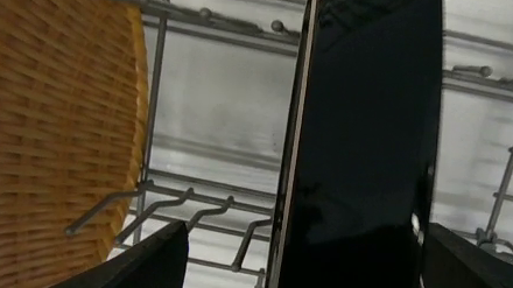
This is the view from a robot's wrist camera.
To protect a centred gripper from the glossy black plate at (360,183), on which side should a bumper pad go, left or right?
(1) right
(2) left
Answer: (1)
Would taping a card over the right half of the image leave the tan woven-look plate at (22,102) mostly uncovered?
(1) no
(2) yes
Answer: (2)
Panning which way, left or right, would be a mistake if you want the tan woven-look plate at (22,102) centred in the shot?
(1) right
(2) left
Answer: (1)
